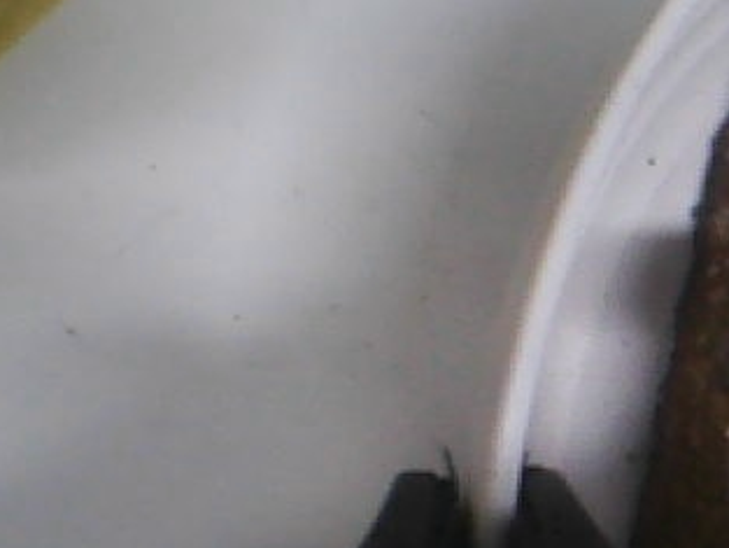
Along the optical axis, what's the offset from the point at (80, 61) to the point at (455, 64), in cm?
about 3 cm
Could you tell me how far apart the point at (80, 61) and the point at (459, 544) really are, in cm?
about 8 cm
Say how far the point at (78, 308) is from the point at (401, 8). In cm, please.
about 7 cm
